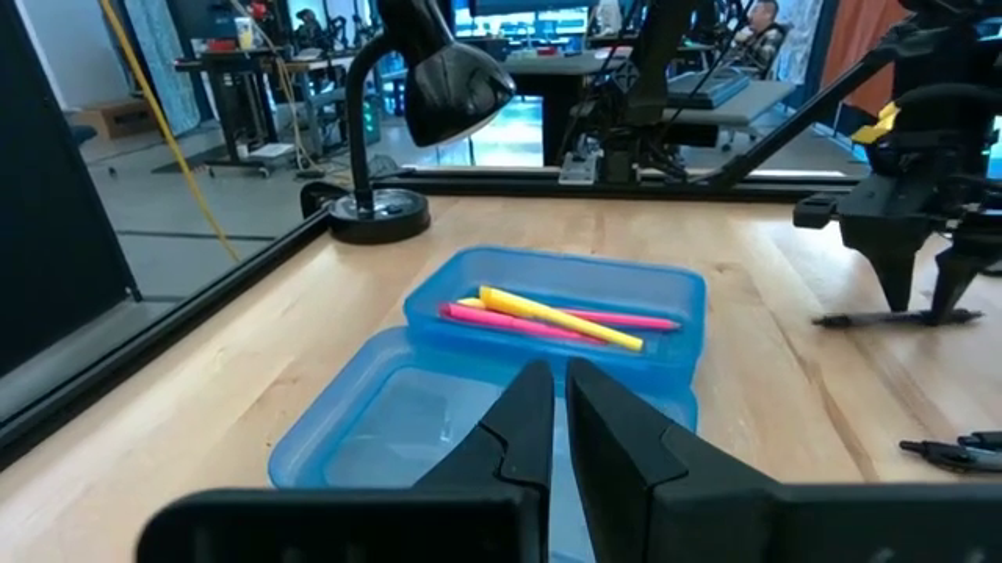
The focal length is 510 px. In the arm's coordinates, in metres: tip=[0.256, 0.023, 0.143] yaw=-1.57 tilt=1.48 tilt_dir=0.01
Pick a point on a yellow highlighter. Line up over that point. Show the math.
Yellow highlighter: at (498, 299)
Spot straight below the gripper: below the picture
Gap right in the picture: about -0.020 m
Gap up in the picture: about 0.292 m
Picture right, in the arm's axes = (cos(yaw), sin(yaw)) = (cos(-1.57), sin(-1.57)) = (0.001, -1.000)
Picture up, in the arm's axes = (-sin(yaw), cos(yaw)) = (1.000, 0.001)
Move = gap right * picture right + gap up * picture up = -0.020 * (0.001, -1.000) + 0.292 * (1.000, 0.001) = (0.292, 0.020) m
New position = tip + move = (0.256, 0.023) + (0.292, 0.020) = (0.548, 0.043) m
Distance to move = sqrt(0.292^2 + 0.020^2) = 0.293 m
Lined up already (within 0.02 m)? 0.293 >= 0.02, so no
